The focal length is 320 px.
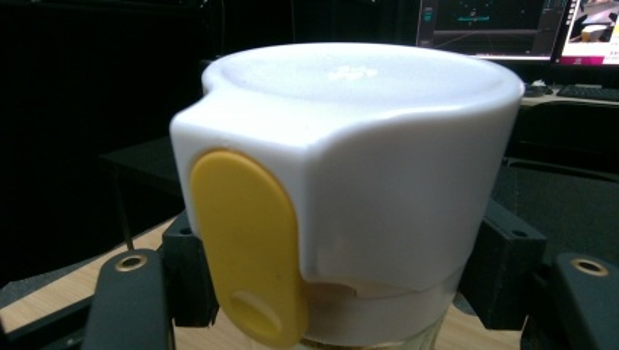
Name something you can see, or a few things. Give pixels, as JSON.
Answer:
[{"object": "white lid", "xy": [351, 146]}]

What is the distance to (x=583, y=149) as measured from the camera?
1165 millimetres

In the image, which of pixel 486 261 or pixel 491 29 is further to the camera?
pixel 491 29

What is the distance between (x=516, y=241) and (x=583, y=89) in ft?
6.25

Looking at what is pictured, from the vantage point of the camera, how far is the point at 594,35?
5.037 feet

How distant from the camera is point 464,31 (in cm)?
183.2

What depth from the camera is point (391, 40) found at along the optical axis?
2.28m

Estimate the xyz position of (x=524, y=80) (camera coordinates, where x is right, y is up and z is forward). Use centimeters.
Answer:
(121.8, 53.0, 177.9)

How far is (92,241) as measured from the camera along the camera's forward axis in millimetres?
1152

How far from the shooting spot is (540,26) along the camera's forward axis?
166.6 cm

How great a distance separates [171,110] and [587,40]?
2003 mm

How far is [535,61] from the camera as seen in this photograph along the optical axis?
1.72m

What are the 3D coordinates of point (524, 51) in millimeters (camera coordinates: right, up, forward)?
(1186, 677, 1731)

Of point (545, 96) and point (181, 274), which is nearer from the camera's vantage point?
point (181, 274)

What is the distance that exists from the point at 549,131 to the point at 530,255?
1439 millimetres

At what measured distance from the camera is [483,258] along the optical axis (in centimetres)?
7.5

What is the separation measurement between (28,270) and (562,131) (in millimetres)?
1927

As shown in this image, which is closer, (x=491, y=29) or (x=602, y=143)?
(x=602, y=143)
